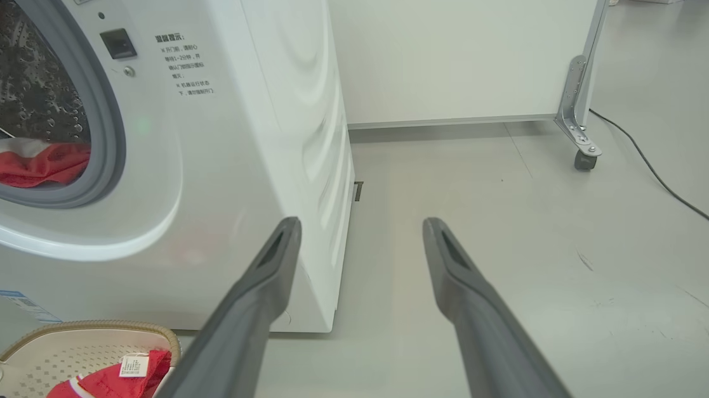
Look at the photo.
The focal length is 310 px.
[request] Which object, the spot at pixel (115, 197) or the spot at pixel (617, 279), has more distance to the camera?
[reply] The spot at pixel (617, 279).
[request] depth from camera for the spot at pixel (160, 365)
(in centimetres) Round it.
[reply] 42 cm.
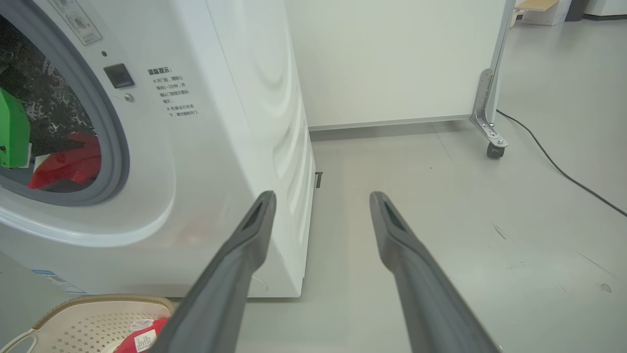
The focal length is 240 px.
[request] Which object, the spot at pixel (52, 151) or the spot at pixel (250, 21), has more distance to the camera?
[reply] The spot at pixel (52, 151).
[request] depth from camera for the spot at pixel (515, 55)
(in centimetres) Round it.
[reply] 153 cm.
